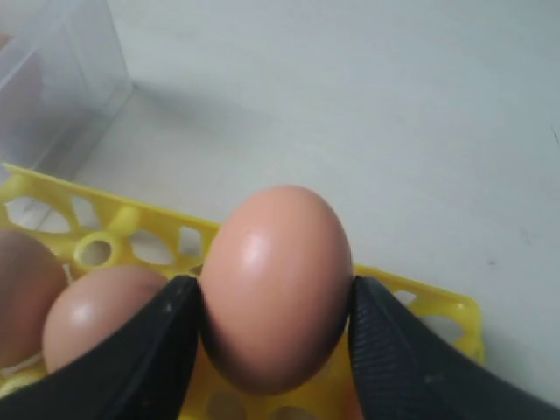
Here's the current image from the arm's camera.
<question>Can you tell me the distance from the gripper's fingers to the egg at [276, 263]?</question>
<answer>That's about 2.3 cm.</answer>
